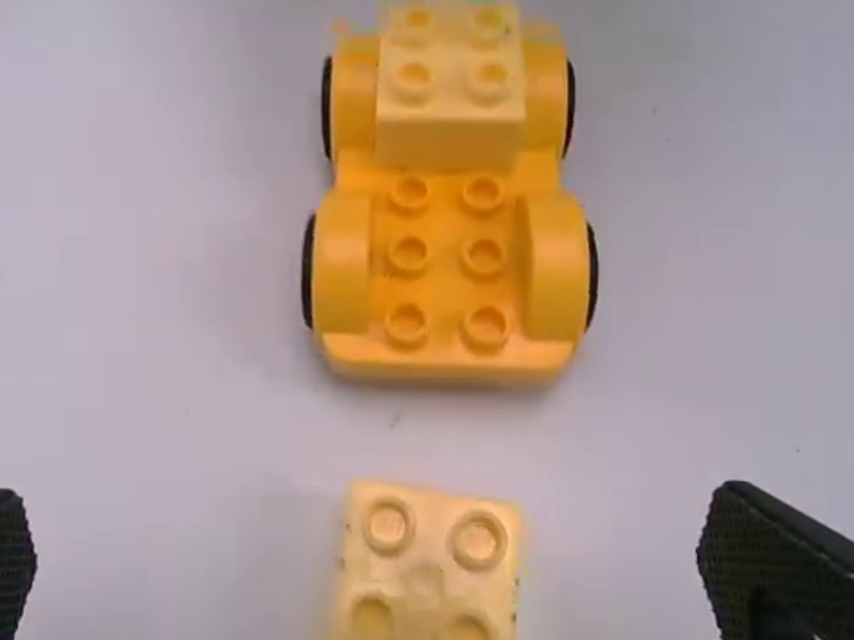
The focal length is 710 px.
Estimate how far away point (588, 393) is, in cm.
15.7
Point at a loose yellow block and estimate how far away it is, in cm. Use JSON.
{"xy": [422, 592], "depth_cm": 12.0}
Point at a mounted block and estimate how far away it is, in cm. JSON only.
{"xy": [449, 110], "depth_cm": 14.8}
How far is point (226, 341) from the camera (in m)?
0.167
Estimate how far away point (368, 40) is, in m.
0.171
